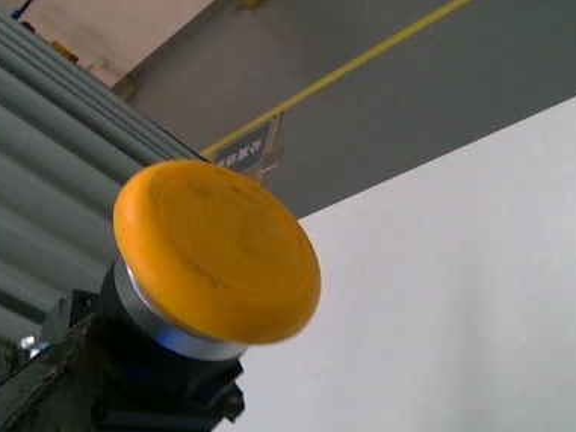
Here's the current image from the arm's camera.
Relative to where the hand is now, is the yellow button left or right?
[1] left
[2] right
1

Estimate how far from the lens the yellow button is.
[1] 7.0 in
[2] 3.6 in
2

